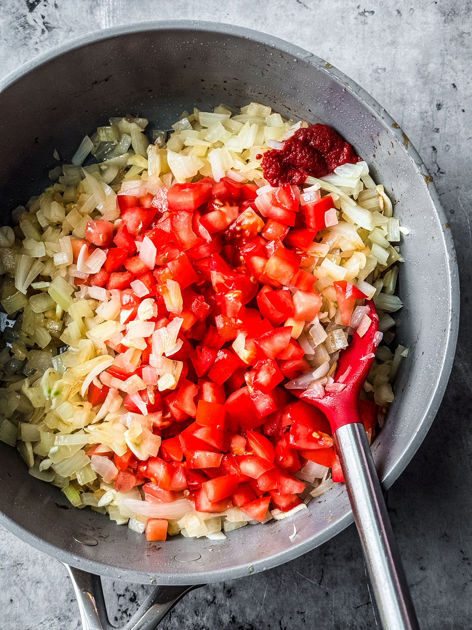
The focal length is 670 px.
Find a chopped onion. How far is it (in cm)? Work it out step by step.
Position in the image: (160, 508)
Edges: (126, 506), (194, 510)
Size in pixels = sqrt((194 - 126)^2 + (510 - 506)^2) = 68 px
Physical size: about 3.4 cm
Distance = focal length * physical size / size in pixels = 670 * 3.4 / 68 = 33.5 cm
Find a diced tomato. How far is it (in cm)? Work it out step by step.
Position in the image: (188, 196)
Edges: (168, 203), (211, 188)
Size in pixels = sqrt((211 - 168)^2 + (203 - 188)^2) = 46 px
Physical size: about 2.3 cm
Distance = focal length * physical size / size in pixels = 670 * 2.3 / 46 = 33.5 cm
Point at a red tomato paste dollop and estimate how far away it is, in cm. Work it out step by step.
Position in the image: (307, 156)
Edges: (264, 171), (347, 143)
Size in pixels = sqrt((347 - 264)^2 + (171 - 143)^2) = 88 px
Physical size: about 4.5 cm
Distance = focal length * physical size / size in pixels = 670 * 4.5 / 88 = 34.3 cm
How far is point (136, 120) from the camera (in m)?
0.376
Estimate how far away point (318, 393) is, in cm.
32.5
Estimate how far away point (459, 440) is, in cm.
37.4
